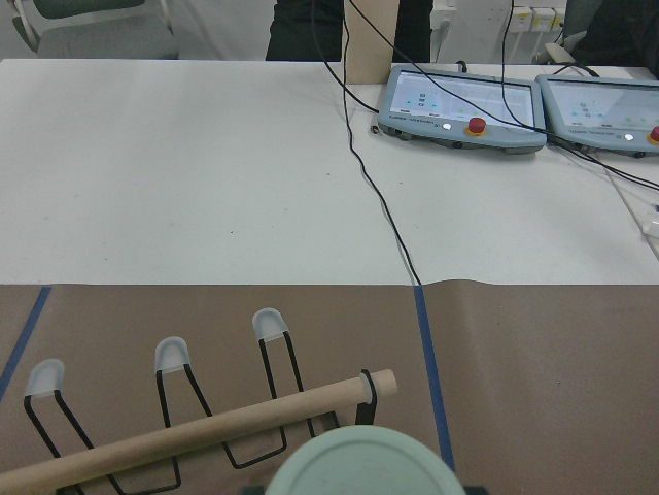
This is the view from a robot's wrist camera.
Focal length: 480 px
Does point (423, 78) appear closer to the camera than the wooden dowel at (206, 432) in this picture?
no

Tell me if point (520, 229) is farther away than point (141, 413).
yes

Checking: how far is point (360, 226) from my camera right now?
around 73.4 cm

